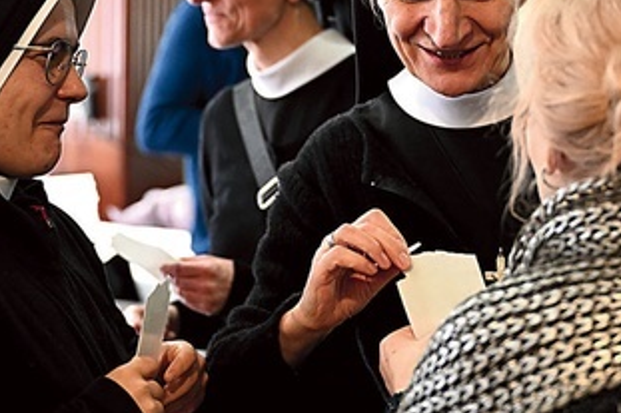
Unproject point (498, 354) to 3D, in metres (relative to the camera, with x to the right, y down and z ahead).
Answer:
(0.17, 0.13, 1.45)

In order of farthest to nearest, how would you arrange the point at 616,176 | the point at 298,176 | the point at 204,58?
the point at 204,58, the point at 298,176, the point at 616,176

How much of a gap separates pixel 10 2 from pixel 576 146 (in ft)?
2.46

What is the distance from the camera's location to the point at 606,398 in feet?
4.66

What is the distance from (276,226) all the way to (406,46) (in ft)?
1.01

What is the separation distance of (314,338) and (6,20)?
1.81ft

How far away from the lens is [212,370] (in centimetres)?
221

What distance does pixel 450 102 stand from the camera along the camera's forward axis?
218cm

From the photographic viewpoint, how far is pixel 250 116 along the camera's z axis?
10.5 feet

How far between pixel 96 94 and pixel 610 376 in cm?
688

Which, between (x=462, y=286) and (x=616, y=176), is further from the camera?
(x=462, y=286)

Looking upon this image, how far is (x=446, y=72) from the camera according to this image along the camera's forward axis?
2.17 meters

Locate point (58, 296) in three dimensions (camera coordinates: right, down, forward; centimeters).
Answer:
(-30, 11, 198)

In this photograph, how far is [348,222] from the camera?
2.19m

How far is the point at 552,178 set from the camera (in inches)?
61.6

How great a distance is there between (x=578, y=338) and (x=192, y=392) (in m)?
0.77

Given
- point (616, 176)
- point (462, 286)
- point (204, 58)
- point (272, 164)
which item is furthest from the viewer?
point (204, 58)

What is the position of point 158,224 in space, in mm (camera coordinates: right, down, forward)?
(-600, 73, 6529)

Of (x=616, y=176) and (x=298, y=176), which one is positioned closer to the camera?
(x=616, y=176)

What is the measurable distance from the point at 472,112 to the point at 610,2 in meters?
0.69

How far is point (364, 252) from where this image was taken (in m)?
1.92

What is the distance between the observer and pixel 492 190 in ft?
7.14

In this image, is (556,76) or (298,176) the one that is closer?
(556,76)
